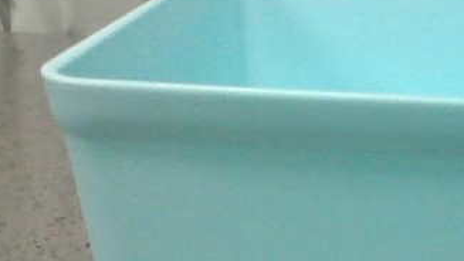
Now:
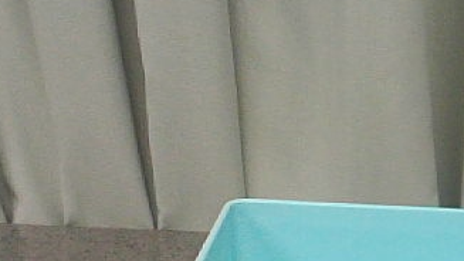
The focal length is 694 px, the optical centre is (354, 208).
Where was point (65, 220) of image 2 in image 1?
[65, 28]
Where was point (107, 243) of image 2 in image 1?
hidden
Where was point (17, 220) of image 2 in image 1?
[15, 28]
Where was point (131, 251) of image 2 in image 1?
hidden
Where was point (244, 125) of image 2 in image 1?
out of view
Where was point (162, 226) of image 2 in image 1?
hidden
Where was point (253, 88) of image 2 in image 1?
out of view
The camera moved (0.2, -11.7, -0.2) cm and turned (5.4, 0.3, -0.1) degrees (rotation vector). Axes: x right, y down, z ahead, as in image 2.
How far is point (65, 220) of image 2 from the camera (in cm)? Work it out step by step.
Match in image 1: (65, 28)
Lens distortion: small
With the camera's turn undone = (65, 28) rotated by (-5.4, -0.3, 0.1) degrees = (67, 96)
Shift in y = 96 - 220 = -124 px
Pixels from centre = 96 - 208 = -112 px
Depth = (focal length × move down - pixels from centre × move ahead) / shift = (694 × (-11.7) - (-112) × (-0.2)) / (-124) = (-8119.8 - 22.4) / (-124) = -8142.2 / (-124) = 65.7 cm
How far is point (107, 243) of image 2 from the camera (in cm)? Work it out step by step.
Match in image 1: hidden, so can't triangulate
Depth by eye ≈ 63.4 cm
